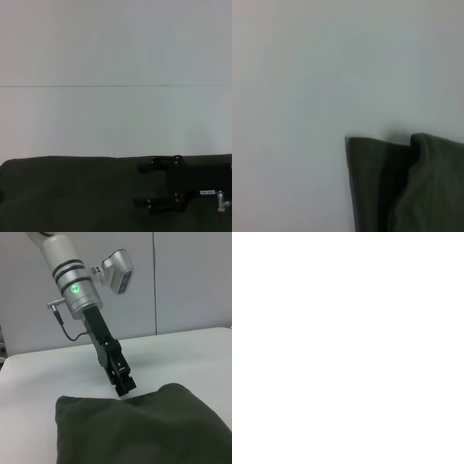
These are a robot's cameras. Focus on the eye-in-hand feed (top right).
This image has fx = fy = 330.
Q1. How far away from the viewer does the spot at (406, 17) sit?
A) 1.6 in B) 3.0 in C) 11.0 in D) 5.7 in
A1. C)

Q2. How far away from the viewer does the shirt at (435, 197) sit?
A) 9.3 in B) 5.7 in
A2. A)

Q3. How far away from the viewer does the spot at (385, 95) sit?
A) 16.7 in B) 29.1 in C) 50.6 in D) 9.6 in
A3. D)

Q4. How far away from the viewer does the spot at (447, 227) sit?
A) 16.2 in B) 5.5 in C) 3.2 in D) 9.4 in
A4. D)

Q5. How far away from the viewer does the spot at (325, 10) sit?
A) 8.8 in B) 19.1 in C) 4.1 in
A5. A)

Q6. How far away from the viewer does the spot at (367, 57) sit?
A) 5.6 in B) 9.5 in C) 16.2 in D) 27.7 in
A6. B)

